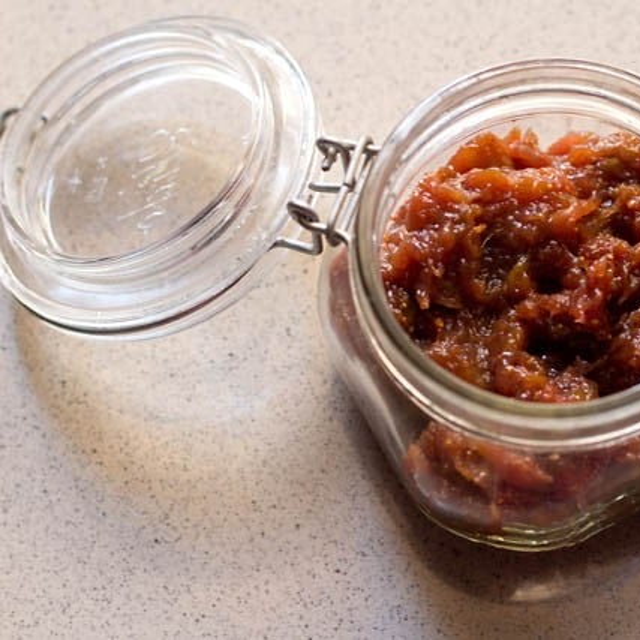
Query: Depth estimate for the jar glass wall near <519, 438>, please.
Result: 40.5 cm
